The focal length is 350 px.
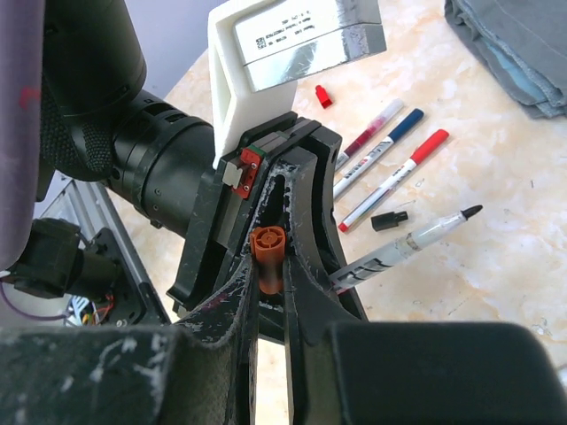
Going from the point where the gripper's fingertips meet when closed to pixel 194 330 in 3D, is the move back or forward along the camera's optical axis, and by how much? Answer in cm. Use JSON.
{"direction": "back", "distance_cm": 7.5}

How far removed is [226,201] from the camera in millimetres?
140

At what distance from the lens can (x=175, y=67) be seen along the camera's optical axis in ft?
2.268

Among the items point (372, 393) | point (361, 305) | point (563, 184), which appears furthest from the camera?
point (563, 184)

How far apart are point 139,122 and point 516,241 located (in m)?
0.291

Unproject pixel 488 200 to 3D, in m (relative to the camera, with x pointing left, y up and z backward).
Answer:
(-0.180, 0.013, -0.303)

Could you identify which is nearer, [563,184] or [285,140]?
[285,140]

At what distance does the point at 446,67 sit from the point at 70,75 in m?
0.372

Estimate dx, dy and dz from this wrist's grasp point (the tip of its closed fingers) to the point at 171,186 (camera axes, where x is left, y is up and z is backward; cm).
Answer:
(4.7, 3.3, -0.9)

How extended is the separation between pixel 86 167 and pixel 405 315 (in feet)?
0.872

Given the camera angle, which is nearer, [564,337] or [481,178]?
[564,337]

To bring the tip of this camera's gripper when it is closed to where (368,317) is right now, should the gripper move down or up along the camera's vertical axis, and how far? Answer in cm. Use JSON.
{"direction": "down", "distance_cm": 7.3}

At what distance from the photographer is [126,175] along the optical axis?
165 mm

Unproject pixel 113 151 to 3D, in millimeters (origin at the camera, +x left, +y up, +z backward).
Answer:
(80, 30, -163)

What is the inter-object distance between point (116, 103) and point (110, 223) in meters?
0.484

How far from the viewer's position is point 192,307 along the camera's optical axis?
0.551ft

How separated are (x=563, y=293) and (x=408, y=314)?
112 mm

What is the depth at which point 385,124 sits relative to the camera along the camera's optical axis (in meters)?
0.385

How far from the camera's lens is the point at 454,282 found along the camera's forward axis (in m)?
0.291

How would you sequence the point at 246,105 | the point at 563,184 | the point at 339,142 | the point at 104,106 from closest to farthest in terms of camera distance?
the point at 246,105, the point at 104,106, the point at 339,142, the point at 563,184

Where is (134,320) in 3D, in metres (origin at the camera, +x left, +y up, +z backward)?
(0.193, -0.137, -0.447)

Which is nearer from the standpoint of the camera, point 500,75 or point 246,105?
point 246,105

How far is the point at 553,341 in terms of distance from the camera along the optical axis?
0.805 feet

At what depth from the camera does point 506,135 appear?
1.037 feet

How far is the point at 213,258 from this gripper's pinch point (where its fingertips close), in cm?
3.0

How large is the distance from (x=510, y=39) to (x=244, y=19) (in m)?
0.330

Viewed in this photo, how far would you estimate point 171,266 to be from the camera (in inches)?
18.45
